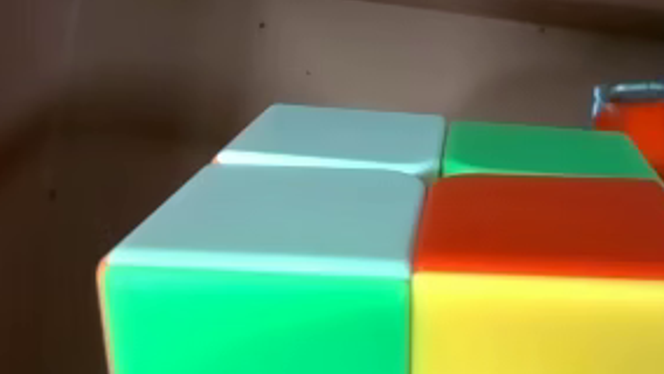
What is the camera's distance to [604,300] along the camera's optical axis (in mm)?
57

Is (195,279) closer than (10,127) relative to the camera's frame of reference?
Yes

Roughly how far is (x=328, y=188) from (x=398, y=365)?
0.023 m

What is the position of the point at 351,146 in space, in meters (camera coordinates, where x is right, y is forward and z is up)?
(0.003, 0.090, 0.005)

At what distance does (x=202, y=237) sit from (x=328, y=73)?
11.5cm

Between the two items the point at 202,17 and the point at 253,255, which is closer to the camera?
the point at 253,255

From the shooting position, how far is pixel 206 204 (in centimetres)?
7.4

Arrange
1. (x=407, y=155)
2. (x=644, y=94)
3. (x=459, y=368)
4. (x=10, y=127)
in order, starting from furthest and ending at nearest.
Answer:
(x=10, y=127) > (x=644, y=94) > (x=407, y=155) > (x=459, y=368)

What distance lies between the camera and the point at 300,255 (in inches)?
2.45

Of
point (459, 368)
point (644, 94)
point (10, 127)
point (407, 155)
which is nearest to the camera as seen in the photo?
point (459, 368)

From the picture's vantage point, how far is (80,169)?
0.187m

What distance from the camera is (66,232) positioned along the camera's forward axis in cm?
18.7

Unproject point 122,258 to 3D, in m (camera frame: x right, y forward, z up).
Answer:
(-0.016, 0.063, -0.006)

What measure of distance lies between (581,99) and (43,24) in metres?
0.123

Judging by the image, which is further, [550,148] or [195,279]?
[550,148]

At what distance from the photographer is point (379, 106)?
17.5 cm

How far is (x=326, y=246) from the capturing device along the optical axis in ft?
0.209

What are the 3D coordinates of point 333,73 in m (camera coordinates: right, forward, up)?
(0.001, 0.177, 0.026)

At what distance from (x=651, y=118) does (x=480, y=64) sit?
0.048 metres

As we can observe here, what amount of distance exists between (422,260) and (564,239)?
0.013m

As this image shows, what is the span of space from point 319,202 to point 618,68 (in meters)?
0.117

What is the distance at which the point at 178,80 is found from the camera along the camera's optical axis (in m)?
0.183

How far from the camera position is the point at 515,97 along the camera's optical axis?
17.0cm
